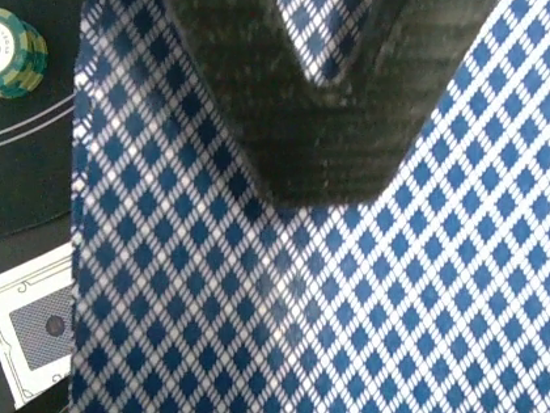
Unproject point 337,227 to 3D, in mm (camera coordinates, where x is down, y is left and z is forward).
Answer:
(2, -8, 62)

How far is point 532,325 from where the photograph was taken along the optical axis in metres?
0.062

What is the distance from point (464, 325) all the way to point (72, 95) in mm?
247

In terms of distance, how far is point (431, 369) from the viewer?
63 millimetres

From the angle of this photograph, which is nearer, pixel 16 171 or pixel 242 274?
pixel 242 274

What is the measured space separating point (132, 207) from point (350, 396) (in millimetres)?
38

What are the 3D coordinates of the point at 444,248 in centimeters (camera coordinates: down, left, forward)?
(0.5, -2.1, 6.1)

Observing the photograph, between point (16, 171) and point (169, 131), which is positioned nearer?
point (169, 131)

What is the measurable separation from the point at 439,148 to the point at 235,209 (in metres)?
0.026

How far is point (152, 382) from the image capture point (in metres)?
0.063

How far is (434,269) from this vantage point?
2.42 inches

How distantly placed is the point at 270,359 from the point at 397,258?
0.019 m

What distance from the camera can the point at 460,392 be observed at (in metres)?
0.063

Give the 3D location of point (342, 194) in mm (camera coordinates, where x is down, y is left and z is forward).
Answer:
(-1, -8, 61)

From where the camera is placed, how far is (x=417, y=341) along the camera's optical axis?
63 mm

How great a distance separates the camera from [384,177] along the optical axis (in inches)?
2.35

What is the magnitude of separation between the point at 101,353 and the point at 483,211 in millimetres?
49

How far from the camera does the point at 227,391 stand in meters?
0.063

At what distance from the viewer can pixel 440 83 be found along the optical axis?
5.3 centimetres

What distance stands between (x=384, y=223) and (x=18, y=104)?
0.845 feet

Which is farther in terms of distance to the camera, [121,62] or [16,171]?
[16,171]
